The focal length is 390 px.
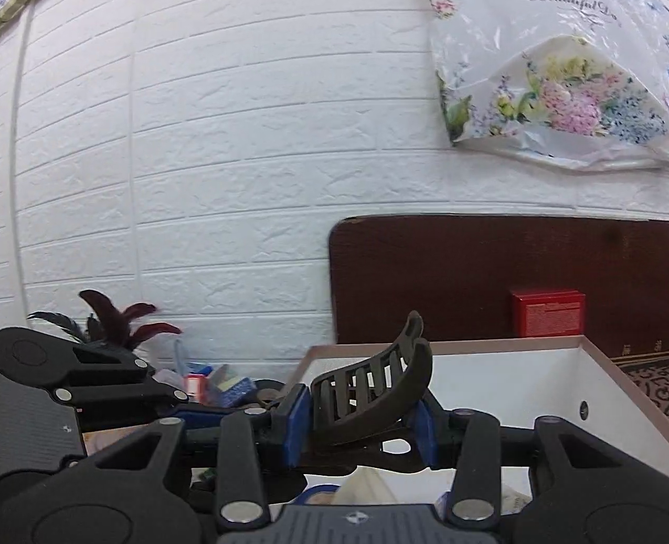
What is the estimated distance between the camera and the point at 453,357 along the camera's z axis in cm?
34.3

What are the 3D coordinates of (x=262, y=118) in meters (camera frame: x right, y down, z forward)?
(-0.098, -0.205, 0.490)

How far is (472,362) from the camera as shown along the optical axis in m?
0.340

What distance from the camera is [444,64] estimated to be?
0.420 m

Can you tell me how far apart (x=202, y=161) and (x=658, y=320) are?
2.319ft

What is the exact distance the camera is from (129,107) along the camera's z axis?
50.3 cm

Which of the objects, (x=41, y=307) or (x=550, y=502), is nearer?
(x=550, y=502)

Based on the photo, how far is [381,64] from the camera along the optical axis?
462 mm

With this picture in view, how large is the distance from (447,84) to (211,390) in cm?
43.0

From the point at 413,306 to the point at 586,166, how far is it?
1.012 feet

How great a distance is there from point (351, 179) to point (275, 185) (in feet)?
0.327

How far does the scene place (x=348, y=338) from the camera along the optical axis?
1.667 feet

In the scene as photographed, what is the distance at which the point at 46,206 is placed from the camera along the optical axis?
54.3cm

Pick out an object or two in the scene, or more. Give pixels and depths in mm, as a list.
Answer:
- red box (548, 313): 430 mm
- brown board (459, 272): 476 mm

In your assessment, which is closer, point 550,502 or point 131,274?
point 550,502

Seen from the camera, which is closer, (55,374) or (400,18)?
(55,374)

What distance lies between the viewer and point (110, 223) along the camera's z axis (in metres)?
0.536

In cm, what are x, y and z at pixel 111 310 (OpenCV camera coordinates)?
(-28.5, 4.3, 43.8)
